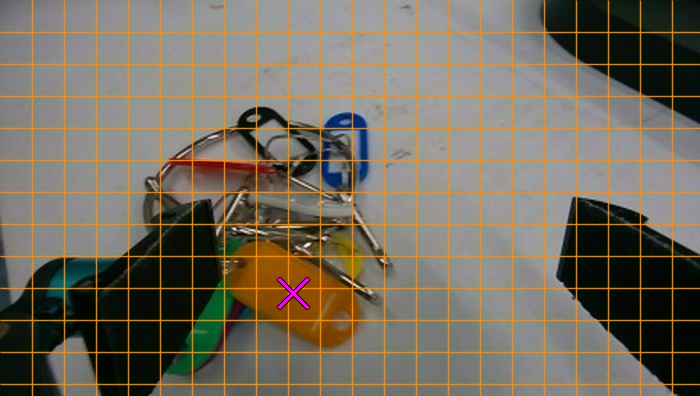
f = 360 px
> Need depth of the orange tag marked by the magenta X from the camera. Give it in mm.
The orange tag marked by the magenta X sits about 118 millimeters away.
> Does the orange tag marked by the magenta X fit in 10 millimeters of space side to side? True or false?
false
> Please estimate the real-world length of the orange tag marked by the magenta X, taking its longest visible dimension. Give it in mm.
It comes to about 49 millimeters.
